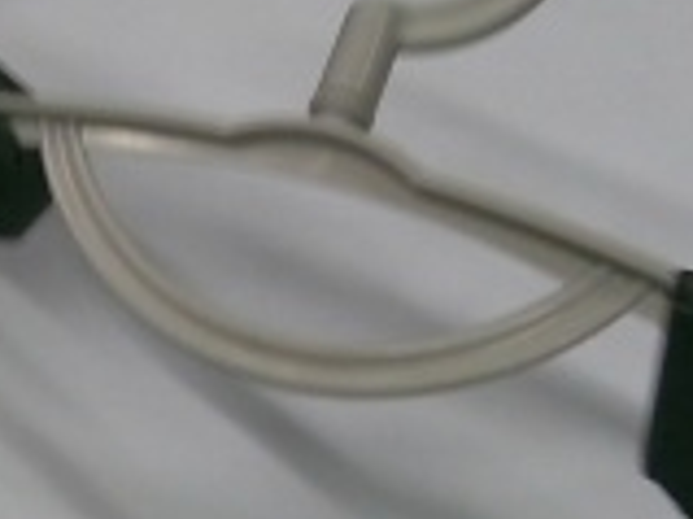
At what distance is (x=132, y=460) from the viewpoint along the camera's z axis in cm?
21.4

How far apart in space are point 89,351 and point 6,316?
1.07 inches

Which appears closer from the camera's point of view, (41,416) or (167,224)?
(41,416)

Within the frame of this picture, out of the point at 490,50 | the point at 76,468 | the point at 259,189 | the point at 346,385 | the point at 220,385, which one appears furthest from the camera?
the point at 490,50

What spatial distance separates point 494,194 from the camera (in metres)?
0.293

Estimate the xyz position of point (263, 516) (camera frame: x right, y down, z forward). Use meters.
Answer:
(-0.019, 0.056, 0.206)

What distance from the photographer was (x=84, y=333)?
24.2 centimetres

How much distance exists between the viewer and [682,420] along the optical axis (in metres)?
0.103

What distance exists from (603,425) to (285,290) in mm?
85

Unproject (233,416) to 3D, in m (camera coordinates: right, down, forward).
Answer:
(-0.028, 0.037, 0.225)

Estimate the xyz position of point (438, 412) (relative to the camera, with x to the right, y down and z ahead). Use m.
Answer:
(0.020, 0.036, 0.230)

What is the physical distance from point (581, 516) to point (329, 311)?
7.9 cm

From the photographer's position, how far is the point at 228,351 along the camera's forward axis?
190mm

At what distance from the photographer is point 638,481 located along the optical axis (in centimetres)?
22.0

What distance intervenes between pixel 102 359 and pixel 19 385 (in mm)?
22

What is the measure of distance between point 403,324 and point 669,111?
13.7cm

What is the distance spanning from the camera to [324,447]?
22.1 centimetres

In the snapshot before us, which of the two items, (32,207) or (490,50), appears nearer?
(32,207)

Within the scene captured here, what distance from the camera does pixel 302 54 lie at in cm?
35.0

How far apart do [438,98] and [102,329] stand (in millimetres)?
149

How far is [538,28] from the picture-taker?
36.9cm

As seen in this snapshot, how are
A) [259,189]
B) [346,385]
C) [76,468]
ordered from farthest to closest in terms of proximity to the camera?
[259,189] > [76,468] > [346,385]

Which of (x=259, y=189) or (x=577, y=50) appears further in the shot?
(x=577, y=50)
